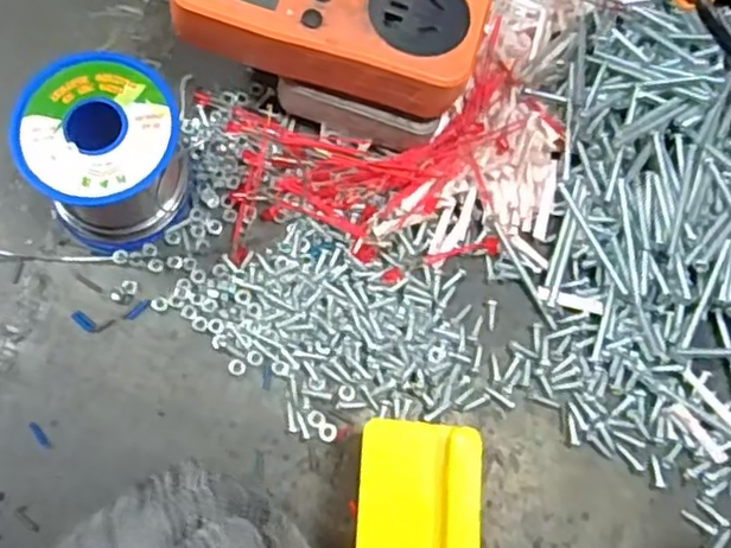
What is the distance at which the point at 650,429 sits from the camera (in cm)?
34.6

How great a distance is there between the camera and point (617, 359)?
1.150ft

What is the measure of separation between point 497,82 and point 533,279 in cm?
9.3

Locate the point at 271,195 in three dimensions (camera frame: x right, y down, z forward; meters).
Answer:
(-0.045, -0.037, 0.346)

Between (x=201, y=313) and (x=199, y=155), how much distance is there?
0.08 meters

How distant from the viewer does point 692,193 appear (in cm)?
35.3

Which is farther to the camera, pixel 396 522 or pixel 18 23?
pixel 18 23

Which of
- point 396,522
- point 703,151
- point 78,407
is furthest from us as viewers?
point 703,151

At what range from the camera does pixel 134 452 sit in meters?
0.32

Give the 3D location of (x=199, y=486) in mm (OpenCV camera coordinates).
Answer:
(-57, 71, 259)

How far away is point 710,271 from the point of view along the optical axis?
0.35 metres

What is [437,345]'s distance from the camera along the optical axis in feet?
1.12

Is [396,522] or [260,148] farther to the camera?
[260,148]

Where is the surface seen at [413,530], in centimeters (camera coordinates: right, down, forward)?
(1.5, 8.7, 27.6)

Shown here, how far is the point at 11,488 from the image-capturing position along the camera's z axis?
1.013ft

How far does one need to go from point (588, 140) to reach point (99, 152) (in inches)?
8.84

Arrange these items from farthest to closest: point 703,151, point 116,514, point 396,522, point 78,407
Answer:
point 703,151, point 78,407, point 396,522, point 116,514

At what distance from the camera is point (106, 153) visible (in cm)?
28.6

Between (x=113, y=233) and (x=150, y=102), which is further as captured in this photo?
(x=113, y=233)

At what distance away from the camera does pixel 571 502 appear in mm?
341

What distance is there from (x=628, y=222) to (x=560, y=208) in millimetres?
30

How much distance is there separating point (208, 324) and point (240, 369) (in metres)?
0.02

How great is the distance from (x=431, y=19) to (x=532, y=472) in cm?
19.4
